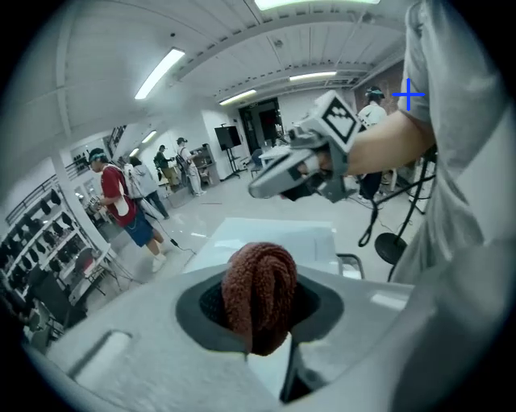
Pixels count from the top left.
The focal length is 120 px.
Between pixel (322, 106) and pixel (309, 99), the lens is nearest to pixel (322, 106).
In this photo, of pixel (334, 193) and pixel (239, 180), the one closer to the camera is pixel (334, 193).
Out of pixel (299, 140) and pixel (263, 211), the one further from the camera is pixel (263, 211).
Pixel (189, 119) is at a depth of 3.1 meters.
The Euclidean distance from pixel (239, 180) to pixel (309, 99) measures 4.2 meters.
